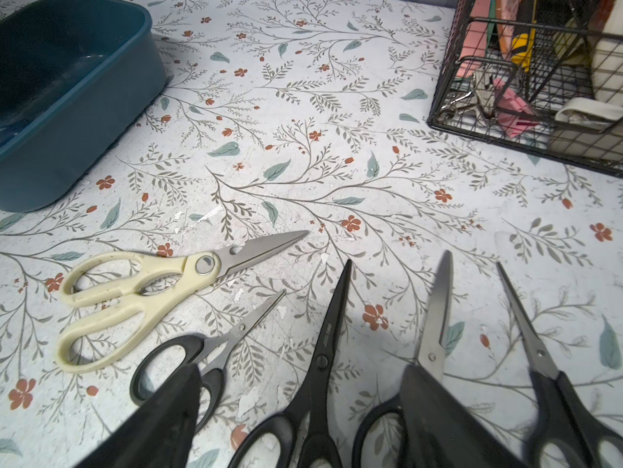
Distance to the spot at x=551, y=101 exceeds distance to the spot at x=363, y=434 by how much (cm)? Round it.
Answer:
The spot at x=551, y=101 is farther by 14 centimeters.
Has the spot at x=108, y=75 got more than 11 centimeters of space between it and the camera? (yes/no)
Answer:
Yes
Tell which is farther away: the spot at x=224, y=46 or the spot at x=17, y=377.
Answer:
The spot at x=224, y=46 lies farther out.
